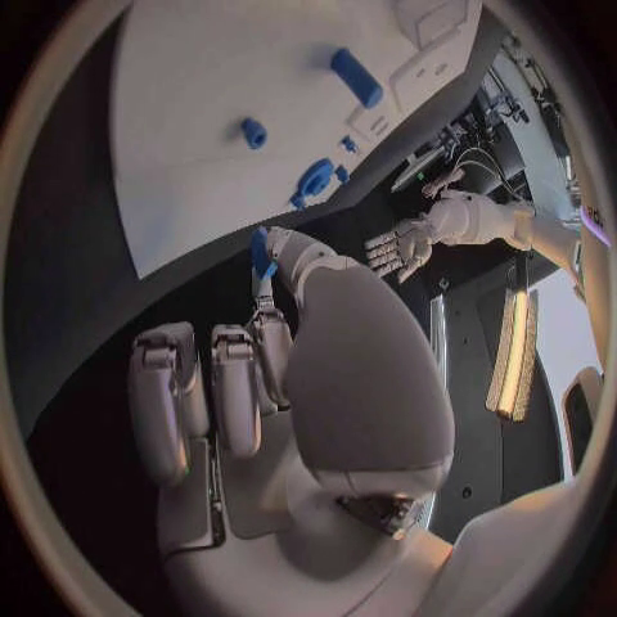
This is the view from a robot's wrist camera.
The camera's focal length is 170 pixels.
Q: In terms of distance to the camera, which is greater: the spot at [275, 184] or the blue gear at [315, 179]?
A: the blue gear at [315, 179]
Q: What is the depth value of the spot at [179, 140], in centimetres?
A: about 6.1 centimetres
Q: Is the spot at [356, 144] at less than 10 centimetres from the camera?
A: no
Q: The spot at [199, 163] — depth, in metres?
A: about 0.091 metres
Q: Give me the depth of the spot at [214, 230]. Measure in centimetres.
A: about 18.1 centimetres
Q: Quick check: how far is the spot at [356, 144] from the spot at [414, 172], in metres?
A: about 1.570 metres
